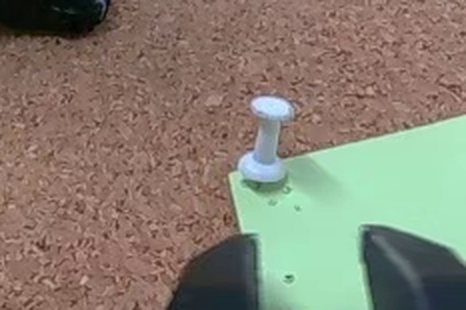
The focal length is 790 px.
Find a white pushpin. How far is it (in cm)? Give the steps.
Location: (261, 165)
Edges: (260, 183), (271, 96)
Size in pixels = sqrt((271 - 260)^2 + (183 - 96)^2) = 88 px
Real size ≈ 1.4 cm
Distance from the camera = focal length * real size / size in pixels = 790 * 1.4 / 88 = 12.6 cm
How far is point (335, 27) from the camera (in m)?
0.159
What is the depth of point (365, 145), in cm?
13.4
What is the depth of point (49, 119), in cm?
14.7
